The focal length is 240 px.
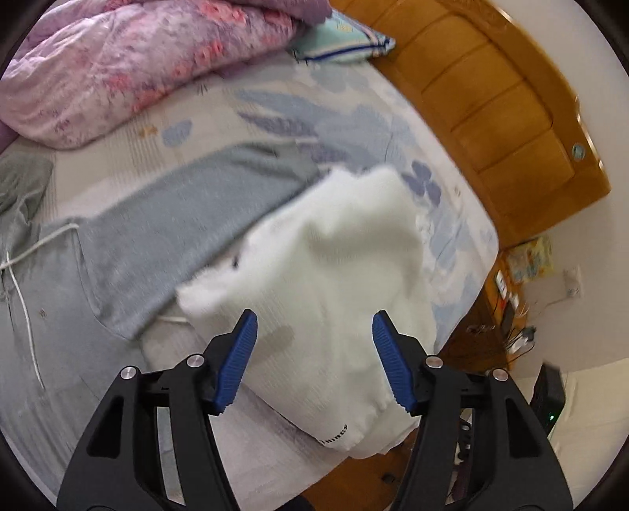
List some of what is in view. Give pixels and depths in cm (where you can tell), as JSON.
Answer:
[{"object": "pillow", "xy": [342, 39]}, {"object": "grey garment", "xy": [169, 232], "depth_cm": 33.6}, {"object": "white garment", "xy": [334, 299]}, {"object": "wooden headboard", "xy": [499, 118], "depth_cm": 60.7}, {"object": "bed", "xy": [354, 118], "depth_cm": 60.5}, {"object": "pink quilt", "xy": [130, 59]}]

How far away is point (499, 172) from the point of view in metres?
0.727

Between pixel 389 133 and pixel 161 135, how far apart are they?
0.630m

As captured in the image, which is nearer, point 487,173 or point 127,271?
point 127,271

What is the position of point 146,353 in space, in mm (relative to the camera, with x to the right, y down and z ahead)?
(-255, 154, 282)

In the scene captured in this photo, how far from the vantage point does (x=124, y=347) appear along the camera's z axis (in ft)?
0.863

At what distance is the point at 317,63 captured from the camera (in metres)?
0.617

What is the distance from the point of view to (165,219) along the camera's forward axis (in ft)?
1.108

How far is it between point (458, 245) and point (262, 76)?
29.77 inches

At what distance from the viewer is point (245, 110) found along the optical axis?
0.462m

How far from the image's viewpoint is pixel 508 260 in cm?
86.3

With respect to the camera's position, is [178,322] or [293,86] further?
[293,86]

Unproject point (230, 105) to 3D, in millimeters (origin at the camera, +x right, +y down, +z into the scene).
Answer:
(-186, -333, 449)

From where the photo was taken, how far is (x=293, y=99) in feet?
1.740

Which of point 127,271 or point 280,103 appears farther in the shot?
point 280,103

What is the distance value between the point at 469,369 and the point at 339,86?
1377 mm

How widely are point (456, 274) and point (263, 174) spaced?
1.955ft

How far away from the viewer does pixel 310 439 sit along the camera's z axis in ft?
1.065
